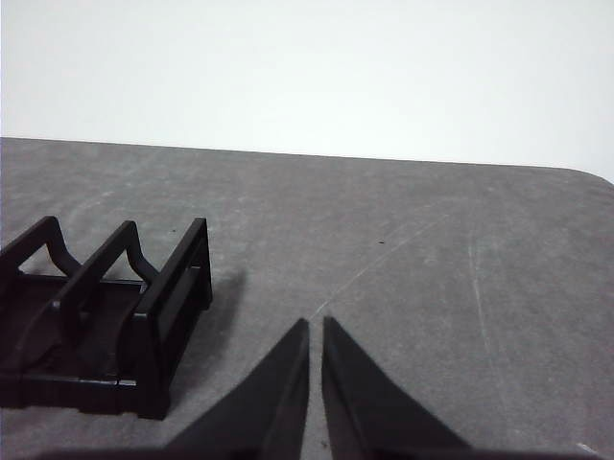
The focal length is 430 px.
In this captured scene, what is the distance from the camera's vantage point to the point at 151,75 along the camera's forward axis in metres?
0.683

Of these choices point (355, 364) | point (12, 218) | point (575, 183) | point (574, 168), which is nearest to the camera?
point (355, 364)

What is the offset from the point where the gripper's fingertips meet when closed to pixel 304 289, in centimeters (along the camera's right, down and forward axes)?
(-1.0, 2.5, 26.1)

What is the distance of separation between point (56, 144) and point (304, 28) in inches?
17.50

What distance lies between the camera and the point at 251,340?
32.3 cm

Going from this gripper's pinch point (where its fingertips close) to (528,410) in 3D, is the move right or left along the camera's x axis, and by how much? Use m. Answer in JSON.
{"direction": "right", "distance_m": 0.135}

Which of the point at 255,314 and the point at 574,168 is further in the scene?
the point at 574,168

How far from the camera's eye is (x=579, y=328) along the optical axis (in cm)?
35.2

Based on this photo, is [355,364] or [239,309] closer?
[355,364]

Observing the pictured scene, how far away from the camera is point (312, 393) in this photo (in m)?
0.286

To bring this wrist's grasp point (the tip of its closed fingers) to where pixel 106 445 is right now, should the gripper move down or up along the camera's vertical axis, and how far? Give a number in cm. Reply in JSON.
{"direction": "down", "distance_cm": 9.2}

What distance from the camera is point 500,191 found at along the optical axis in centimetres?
61.7

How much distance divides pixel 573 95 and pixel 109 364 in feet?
2.374

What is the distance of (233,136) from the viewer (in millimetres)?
721

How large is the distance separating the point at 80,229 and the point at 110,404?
0.260 m

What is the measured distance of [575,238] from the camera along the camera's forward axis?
0.495 metres

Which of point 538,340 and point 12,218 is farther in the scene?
point 12,218

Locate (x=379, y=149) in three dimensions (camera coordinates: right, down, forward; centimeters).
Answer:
(10.8, -13.3, 72.0)

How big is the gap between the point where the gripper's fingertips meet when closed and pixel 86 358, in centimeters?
19.8

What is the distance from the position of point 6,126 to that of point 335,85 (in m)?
0.556

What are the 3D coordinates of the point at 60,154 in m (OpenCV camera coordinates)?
(-0.388, -0.113, 0.665)

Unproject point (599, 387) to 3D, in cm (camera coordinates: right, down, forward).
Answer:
(19.4, 10.9, 29.6)

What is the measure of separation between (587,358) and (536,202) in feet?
1.022

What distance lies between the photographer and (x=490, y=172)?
2.246 feet

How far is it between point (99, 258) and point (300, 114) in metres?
0.483

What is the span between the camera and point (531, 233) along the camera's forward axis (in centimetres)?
50.1

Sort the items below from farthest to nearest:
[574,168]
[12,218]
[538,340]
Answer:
[574,168] > [12,218] > [538,340]
